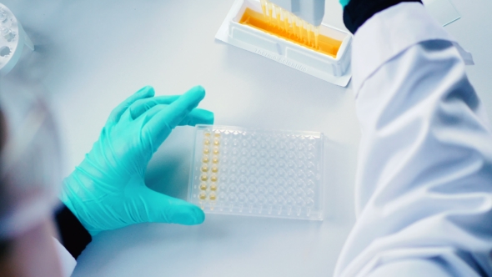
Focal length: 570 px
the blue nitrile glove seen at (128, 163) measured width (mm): 118
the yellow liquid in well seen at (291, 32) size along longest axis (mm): 104
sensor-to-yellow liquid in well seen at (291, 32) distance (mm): 586
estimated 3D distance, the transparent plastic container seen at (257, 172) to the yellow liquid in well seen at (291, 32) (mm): 150
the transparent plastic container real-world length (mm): 125
